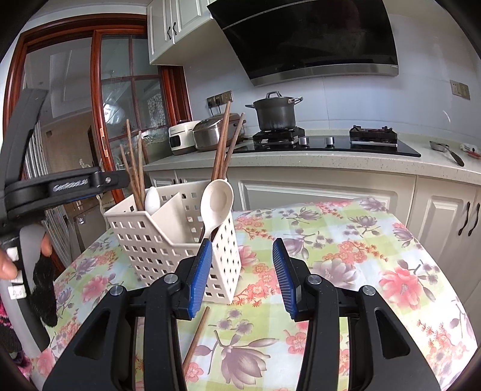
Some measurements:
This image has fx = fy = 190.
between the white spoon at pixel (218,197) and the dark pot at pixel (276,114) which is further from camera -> Depth comparison of the white spoon at pixel (218,197) and the dark pot at pixel (276,114): the farther is the dark pot.
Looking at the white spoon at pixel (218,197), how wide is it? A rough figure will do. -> The physical width of the white spoon at pixel (218,197) comes out to 0.03 m.
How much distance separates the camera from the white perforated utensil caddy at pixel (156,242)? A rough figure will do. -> Relative to the camera, the white perforated utensil caddy at pixel (156,242) sits at a depth of 0.19 m.
